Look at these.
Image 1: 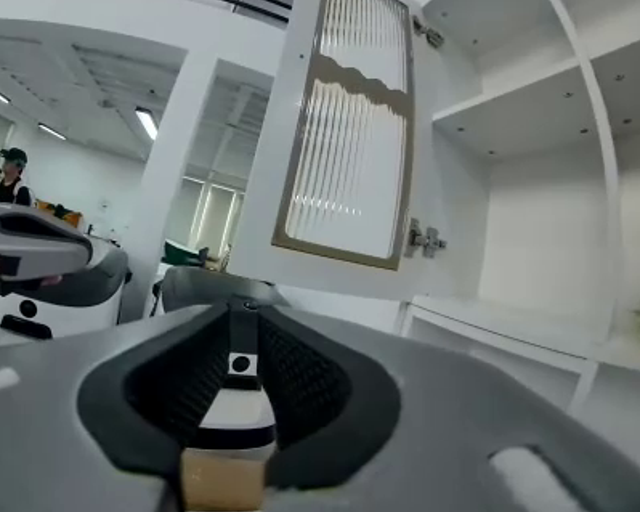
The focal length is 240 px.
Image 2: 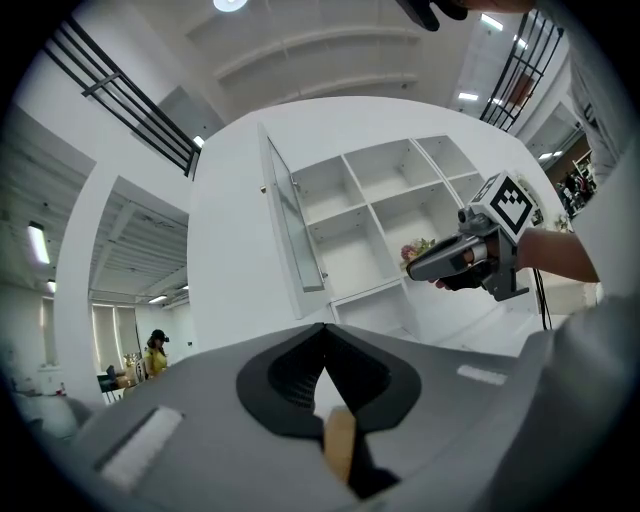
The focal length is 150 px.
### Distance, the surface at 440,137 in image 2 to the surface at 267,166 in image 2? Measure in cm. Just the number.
97.8

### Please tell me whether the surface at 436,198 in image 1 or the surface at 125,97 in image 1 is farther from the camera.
surface at 125,97 in image 1

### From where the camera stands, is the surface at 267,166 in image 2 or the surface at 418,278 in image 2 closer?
surface at 418,278 in image 2

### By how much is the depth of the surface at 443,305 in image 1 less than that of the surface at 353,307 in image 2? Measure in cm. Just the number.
38.0

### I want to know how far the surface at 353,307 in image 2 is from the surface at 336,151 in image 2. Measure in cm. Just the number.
104.0

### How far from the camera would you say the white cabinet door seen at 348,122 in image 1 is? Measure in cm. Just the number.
33.1

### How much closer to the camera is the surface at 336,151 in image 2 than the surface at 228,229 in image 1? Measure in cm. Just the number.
460.2

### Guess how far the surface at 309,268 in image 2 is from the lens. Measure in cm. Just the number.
41.7

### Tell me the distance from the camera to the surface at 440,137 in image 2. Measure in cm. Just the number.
60.9

